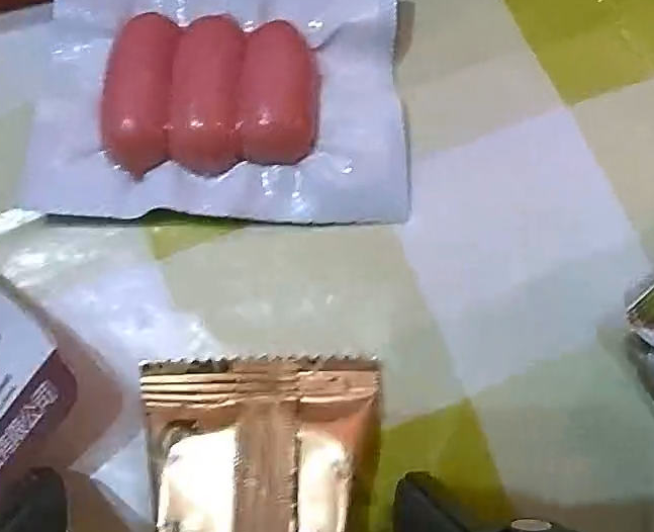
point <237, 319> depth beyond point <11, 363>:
2.3cm
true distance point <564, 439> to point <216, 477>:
7.6cm
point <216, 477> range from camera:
14.3cm
